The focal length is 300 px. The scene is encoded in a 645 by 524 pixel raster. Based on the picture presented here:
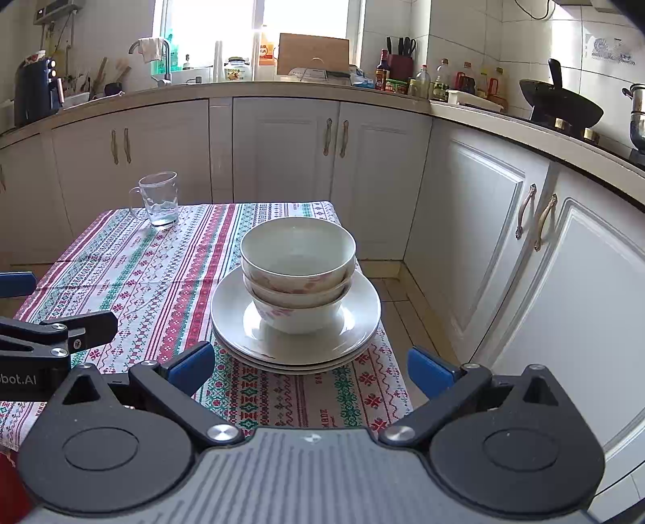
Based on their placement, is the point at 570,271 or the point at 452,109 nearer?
the point at 570,271

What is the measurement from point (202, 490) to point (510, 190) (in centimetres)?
83.7

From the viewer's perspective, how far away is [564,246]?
47.7 cm

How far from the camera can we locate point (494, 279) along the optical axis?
2.376ft

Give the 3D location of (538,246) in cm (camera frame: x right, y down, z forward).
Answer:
(53.3, -7.3, 55.7)

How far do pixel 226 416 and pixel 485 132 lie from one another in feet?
3.007

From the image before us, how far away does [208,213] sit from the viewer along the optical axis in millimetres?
601

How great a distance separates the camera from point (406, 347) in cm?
106.9

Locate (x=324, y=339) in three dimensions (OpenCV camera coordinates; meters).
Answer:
(0.013, 0.064, 0.304)

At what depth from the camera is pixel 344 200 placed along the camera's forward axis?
117.7 cm

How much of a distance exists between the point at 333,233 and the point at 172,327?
0.219 metres

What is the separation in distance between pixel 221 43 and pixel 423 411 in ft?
5.217

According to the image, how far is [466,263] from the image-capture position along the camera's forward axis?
86.2 cm

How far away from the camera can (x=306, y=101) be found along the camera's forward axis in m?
0.934

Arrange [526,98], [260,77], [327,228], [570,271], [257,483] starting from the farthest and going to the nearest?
[260,77], [526,98], [570,271], [327,228], [257,483]

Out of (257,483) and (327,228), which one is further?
(327,228)

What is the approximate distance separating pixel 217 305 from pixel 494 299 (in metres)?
0.731

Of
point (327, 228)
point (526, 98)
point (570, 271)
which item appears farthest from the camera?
point (526, 98)

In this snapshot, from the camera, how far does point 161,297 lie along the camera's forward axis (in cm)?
37.6

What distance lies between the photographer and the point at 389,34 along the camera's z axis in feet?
3.756

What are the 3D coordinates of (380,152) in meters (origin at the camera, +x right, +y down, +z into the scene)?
(0.264, -0.479, 1.068)

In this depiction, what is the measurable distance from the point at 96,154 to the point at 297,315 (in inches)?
47.23
